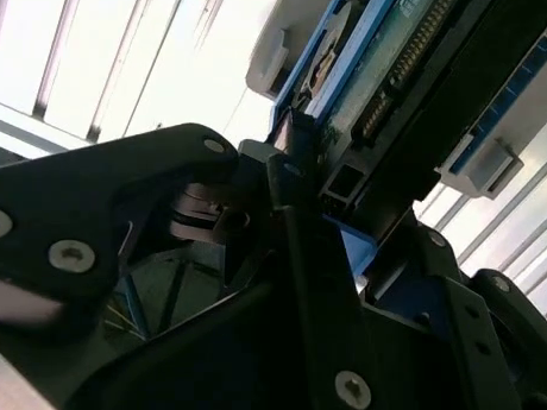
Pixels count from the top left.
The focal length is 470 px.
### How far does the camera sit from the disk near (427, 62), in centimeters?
~10.2 cm

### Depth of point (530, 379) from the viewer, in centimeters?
~10.1 cm

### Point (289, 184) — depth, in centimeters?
~11.3 cm

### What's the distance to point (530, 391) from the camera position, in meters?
~0.100 m

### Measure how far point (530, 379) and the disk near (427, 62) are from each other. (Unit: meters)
~0.074 m

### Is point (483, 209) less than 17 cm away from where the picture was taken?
nope

